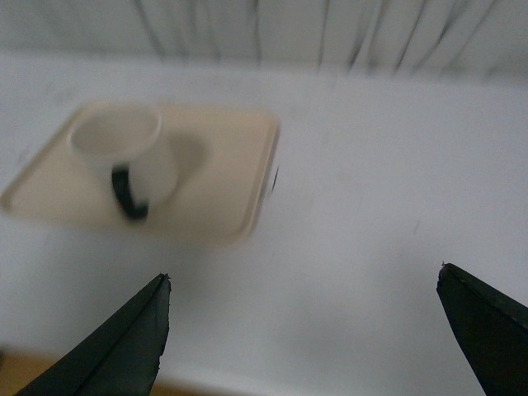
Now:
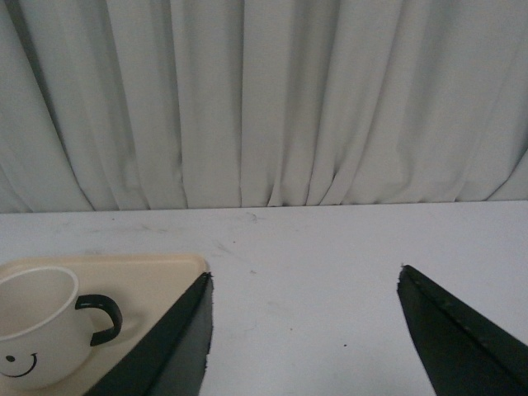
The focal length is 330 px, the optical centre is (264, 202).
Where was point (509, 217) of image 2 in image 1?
out of view
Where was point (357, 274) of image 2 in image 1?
[445, 156]
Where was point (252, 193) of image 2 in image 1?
[336, 47]
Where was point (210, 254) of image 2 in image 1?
[282, 115]
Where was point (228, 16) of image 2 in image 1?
out of view
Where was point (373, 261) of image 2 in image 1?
[468, 144]
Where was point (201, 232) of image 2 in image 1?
[274, 90]
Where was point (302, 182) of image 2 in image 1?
[400, 40]
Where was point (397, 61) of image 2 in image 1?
out of view
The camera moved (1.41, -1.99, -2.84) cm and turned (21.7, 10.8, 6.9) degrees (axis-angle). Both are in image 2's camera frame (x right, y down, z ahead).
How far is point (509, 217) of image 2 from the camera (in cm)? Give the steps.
Match in image 1: out of view, so can't triangulate
Depth ≈ 59.2 cm
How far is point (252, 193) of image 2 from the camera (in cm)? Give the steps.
Match in image 1: (336, 47)
Lens distortion: small
With the camera's turn undone = (336, 47) rotated by (-21.7, -10.8, -6.9) degrees = (259, 181)
Shift in y = 181 - 193 = -12 px
Pixels from centre = 181 - 202 = -21 px
Depth = (focal length * move down - pixels from centre * move ahead) / shift = (330 * (-1.99) - (-21) * (-2.84)) / (-12) = (-656.7 - 59.64) / (-12) = -716.34 / (-12) = 59.7 cm
